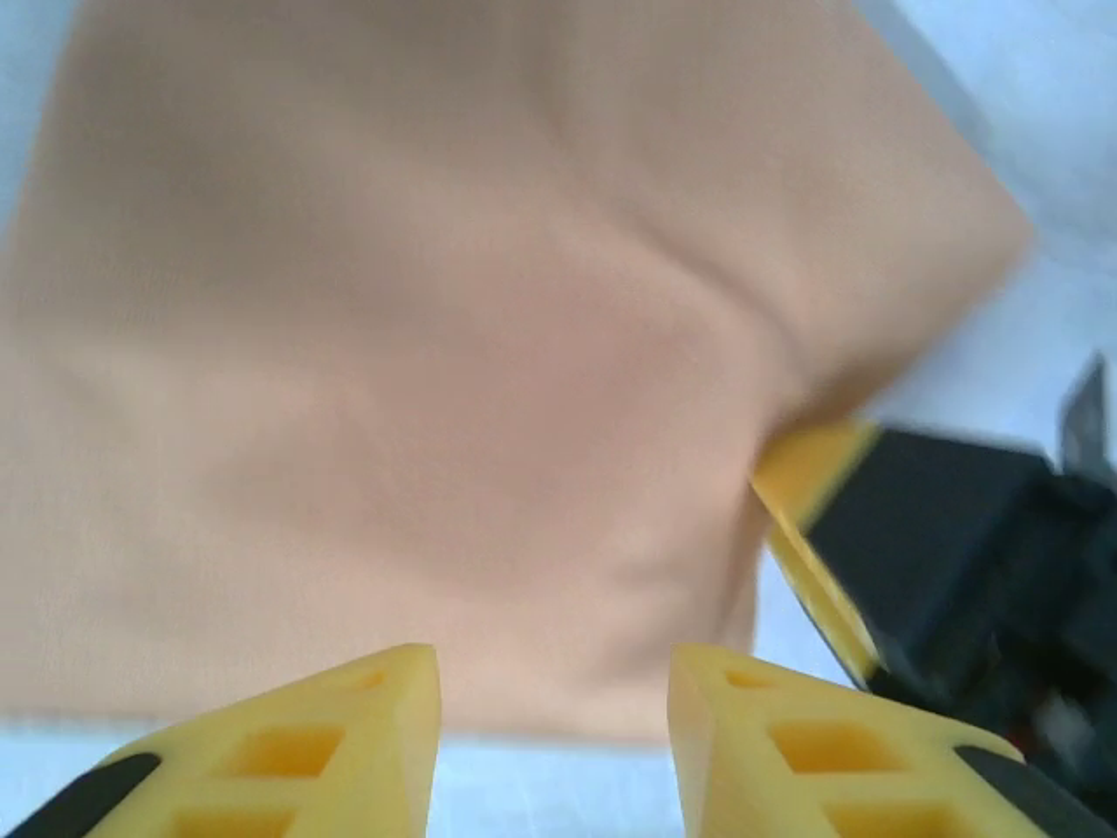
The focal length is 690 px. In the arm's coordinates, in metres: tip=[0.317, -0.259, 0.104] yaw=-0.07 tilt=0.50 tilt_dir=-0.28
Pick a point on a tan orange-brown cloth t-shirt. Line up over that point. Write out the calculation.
Tan orange-brown cloth t-shirt: at (421, 313)
Going straight down, the gripper lands at: (372, 398)
Gap right in the picture ≈ 0.013 m
Gap up in the picture ≈ 0.019 m
Picture right, in the arm's axes = (cos(yaw), sin(yaw)) = (cos(-0.07), sin(-0.07)) = (0.998, -0.070)
Picture up, in the arm's axes = (-sin(yaw), cos(yaw)) = (0.070, 0.998)
Move = gap right * picture right + gap up * picture up = 0.013 * (0.998, -0.070) + 0.019 * (0.070, 0.998) = (0.014, 0.018) m
New position = tip + move = (0.317, -0.259) + (0.014, 0.018) = (0.331, -0.241) m
Length of the move = sqrt(0.014^2 + 0.018^2) = 0.023 m
Lined up to begin with (within 0.02 m)? 0.023 >= 0.02, so no
